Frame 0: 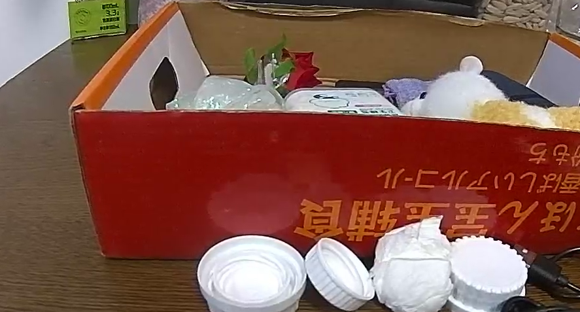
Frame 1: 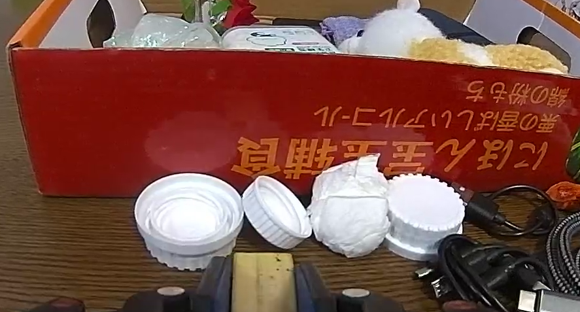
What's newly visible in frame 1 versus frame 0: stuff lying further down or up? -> down
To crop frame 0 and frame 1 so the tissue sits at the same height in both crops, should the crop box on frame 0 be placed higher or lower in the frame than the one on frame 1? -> lower
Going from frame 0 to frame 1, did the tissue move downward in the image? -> no
